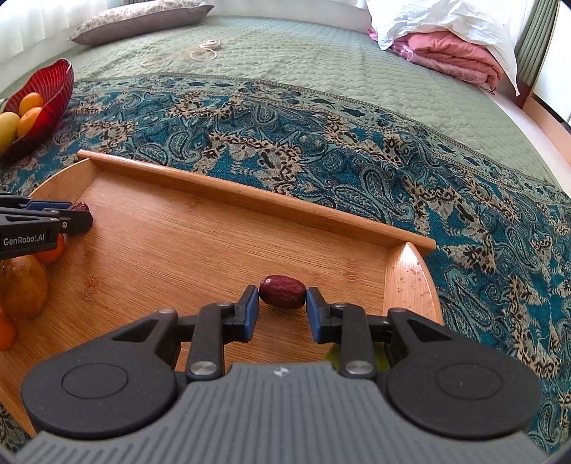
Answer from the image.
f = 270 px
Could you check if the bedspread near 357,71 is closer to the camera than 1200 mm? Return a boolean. true
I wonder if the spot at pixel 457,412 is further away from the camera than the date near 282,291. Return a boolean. false
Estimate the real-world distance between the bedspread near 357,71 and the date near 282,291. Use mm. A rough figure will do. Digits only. 618
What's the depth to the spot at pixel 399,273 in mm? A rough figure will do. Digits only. 193
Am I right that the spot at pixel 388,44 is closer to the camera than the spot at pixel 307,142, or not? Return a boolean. false
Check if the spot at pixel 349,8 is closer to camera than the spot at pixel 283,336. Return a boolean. false
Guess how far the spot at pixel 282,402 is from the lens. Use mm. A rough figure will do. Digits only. 46
